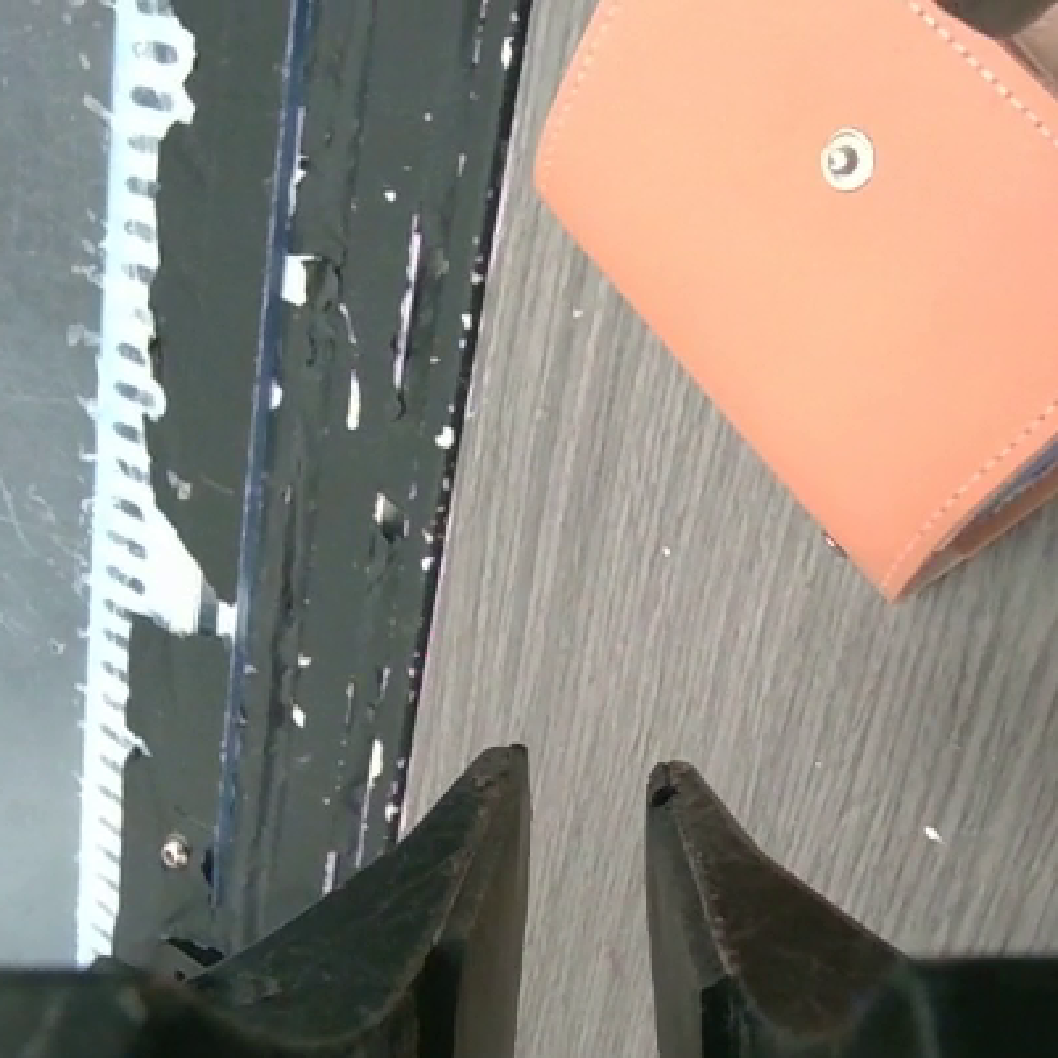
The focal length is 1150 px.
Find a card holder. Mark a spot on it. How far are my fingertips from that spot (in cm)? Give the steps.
Where the fingertips would meet: pixel (582, 783), depth ≈ 14.9 cm
Card holder: pixel (927, 288), depth ≈ 16.9 cm
Forward = object depth - fingertip depth = 16.9 - 14.9 = 2.0 cm
Right of the fingertips ≈ 5.1 cm
Down from the fingertips ≈ -7.1 cm
Straight-line distance = √(forward² + right² + down²) = √(2.0² + 5.1² + (-7.1)²) = 9.0 cm
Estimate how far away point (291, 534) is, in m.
0.300
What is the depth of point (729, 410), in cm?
20.3
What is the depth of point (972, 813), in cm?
21.6
